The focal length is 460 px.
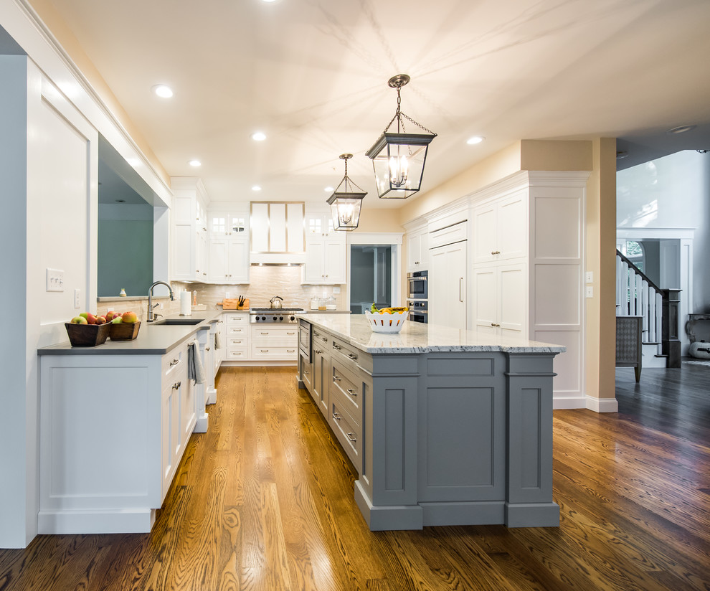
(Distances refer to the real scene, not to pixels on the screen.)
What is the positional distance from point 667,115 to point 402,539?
3926mm

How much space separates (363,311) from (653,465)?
18.3 feet

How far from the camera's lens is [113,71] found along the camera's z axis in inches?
119

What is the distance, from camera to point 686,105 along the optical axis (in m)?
3.59

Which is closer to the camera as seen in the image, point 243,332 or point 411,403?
point 411,403

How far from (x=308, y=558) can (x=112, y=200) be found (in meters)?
6.08

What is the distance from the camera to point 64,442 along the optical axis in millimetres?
2105

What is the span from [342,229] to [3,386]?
3289 millimetres

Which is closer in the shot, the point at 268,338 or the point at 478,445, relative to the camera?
the point at 478,445

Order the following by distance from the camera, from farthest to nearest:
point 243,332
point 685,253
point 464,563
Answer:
point 685,253 > point 243,332 > point 464,563

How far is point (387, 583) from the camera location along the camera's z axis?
170 cm

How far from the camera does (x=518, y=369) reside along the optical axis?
7.22 feet

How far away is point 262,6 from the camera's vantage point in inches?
91.5

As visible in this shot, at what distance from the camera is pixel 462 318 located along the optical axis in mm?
5777

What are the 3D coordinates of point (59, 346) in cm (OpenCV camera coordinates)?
(-143, 24, 221)

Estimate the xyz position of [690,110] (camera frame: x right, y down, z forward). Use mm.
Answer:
(2719, -1498, 3701)

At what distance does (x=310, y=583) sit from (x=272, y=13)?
265 centimetres

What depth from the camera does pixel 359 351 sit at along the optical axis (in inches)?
95.5

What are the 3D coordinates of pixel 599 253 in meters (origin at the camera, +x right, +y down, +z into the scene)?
(2.32, -0.40, 4.32)

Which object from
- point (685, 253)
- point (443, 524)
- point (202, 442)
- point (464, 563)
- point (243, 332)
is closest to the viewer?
point (464, 563)

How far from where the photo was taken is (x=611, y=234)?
4.32m

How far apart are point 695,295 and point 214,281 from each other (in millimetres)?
8396

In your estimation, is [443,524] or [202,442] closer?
[443,524]
